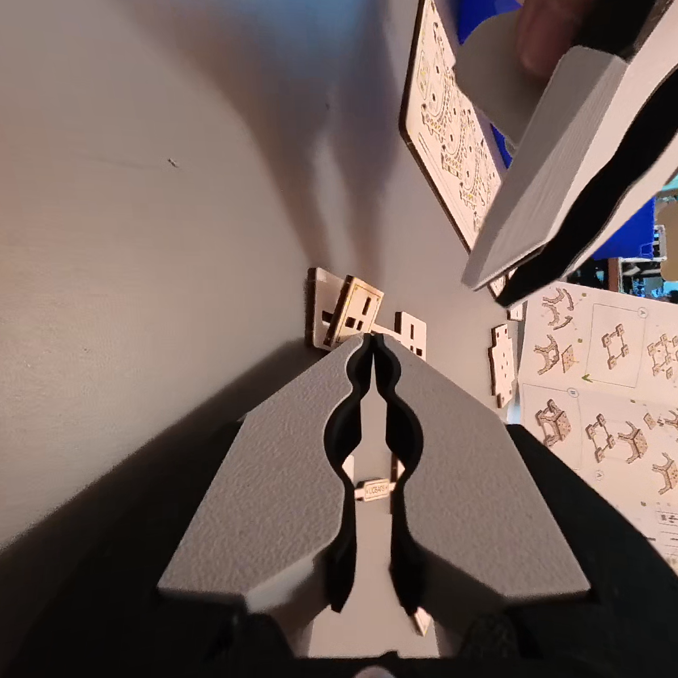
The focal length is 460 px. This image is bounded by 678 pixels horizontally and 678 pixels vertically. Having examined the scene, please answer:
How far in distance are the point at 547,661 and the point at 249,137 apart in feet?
0.441

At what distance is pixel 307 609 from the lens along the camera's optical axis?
71 mm

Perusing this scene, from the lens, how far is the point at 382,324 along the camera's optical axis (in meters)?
0.188

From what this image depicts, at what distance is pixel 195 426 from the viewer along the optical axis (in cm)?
10.9

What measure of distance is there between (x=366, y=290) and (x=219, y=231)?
0.192ft

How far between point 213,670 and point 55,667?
0.021m

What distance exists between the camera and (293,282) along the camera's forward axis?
143 mm

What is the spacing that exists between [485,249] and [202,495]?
106 mm

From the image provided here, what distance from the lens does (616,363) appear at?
1.241 ft

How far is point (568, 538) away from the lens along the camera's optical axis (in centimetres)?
6.6

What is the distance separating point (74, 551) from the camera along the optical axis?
0.279 feet

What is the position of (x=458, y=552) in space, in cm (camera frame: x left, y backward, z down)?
(-1.8, -6.5, 3.2)

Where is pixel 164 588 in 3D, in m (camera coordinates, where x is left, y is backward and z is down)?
(0.024, -0.063, 0.035)

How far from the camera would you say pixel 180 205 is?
112 millimetres

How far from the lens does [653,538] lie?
319 mm

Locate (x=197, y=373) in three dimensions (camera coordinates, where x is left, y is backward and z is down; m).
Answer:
(0.033, -0.111, 0.009)
